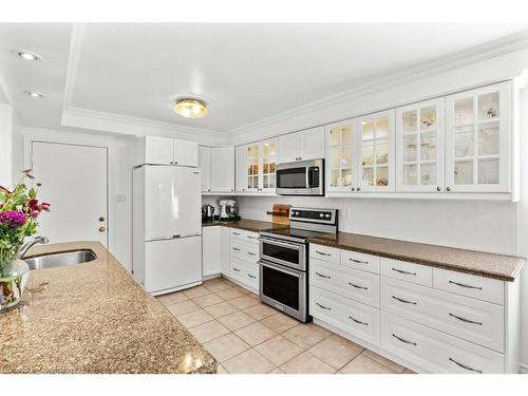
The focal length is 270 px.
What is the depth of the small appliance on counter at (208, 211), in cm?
451.0
